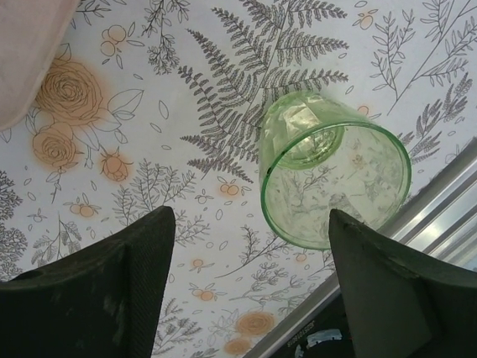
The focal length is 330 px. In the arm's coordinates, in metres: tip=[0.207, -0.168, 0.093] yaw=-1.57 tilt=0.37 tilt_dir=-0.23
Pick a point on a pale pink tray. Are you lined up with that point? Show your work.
Pale pink tray: at (26, 18)
Spot straight below the gripper: (240, 139)
Error right in the picture ≈ -0.113 m
Error up in the picture ≈ 0.078 m
Picture right, in the arm's axes = (cos(yaw), sin(yaw)) = (cos(-1.57), sin(-1.57)) = (0.001, -1.000)
Picture up, in the arm's axes = (-sin(yaw), cos(yaw)) = (1.000, 0.001)
Move = error right × picture right + error up × picture up = -0.113 × (0.001, -1.000) + 0.078 × (1.000, 0.001) = (0.078, 0.113) m
Target = tip + move = (0.207, -0.168) + (0.078, 0.113) = (0.285, -0.055) m
Length of the move = √(0.078² + 0.113²) = 0.137 m
Lined up (within 0.02 m)? 0.137 ≥ 0.02, so no
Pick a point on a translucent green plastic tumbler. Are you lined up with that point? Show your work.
Translucent green plastic tumbler: at (327, 159)
Spot straight below the gripper: (240, 139)
Error right in the picture ≈ 0.061 m
Error up in the picture ≈ -0.017 m
Picture right, in the arm's axes = (cos(yaw), sin(yaw)) = (cos(-1.57), sin(-1.57)) = (0.001, -1.000)
Picture up, in the arm's axes = (-sin(yaw), cos(yaw)) = (1.000, 0.001)
Move = error right × picture right + error up × picture up = 0.061 × (0.001, -1.000) + (-0.017) × (1.000, 0.001) = (-0.017, -0.061) m
Target = tip + move = (0.207, -0.168) + (-0.017, -0.061) = (0.190, -0.229) m
Length of the move = √((-0.017)² + (-0.061)²) = 0.063 m
Lined up (within 0.02 m)? 0.063 ≥ 0.02, so no
